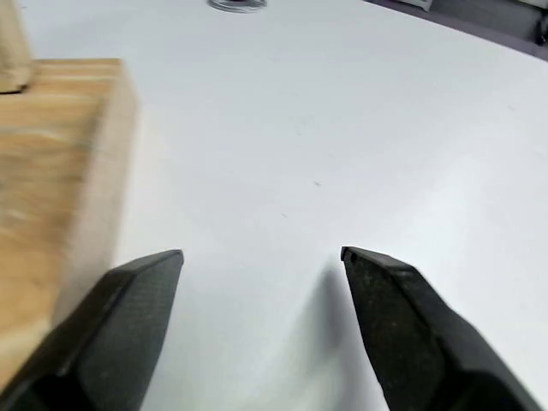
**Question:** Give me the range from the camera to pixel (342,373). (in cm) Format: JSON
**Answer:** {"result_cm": 8.5}

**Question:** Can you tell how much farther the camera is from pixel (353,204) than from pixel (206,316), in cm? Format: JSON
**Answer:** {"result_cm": 3.1}

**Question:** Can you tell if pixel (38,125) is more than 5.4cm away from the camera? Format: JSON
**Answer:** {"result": true}

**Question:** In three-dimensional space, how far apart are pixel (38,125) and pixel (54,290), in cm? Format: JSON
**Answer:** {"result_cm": 8.3}

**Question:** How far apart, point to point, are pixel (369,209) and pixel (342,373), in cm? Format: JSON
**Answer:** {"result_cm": 7.1}

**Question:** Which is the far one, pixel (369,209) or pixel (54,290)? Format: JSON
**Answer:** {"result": "pixel (369,209)"}

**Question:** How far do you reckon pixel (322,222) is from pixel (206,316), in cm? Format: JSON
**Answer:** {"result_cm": 6.2}

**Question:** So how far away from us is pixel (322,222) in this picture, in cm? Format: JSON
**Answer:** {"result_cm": 11.7}

